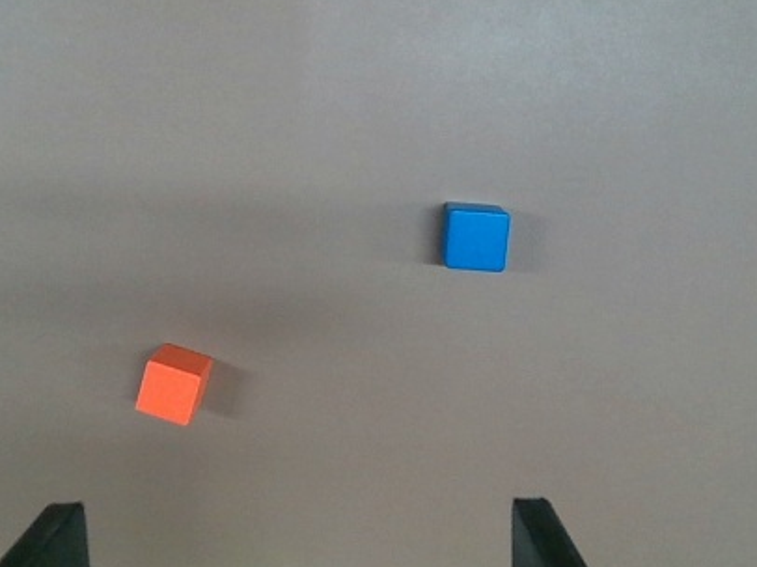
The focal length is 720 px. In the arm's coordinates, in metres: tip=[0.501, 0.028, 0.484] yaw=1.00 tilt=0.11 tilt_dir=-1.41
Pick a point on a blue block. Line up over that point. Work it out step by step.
Blue block: at (474, 228)
Going straight down, the gripper lands at: (374, 213)
Gap right in the image ≈ 0.084 m
Gap up in the image ≈ -0.007 m
Image right, in the arm's axes = (cos(yaw), sin(yaw)) = (cos(1.00), sin(1.00)) = (0.540, 0.841)
Image up, in the arm's axes = (-sin(yaw), cos(yaw)) = (-0.841, 0.540)
Move = gap right * image right + gap up * image up = 0.084 * (0.540, 0.841) + (-0.007) * (-0.841, 0.540) = (0.051, 0.067) m
New position = tip + move = (0.501, 0.028) + (0.051, 0.067) = (0.552, 0.095) m
Length of the move = sqrt(0.051^2 + 0.067^2) = 0.084 m
Lined up to begin with (within 0.02 m)? 0.084 >= 0.02, so no
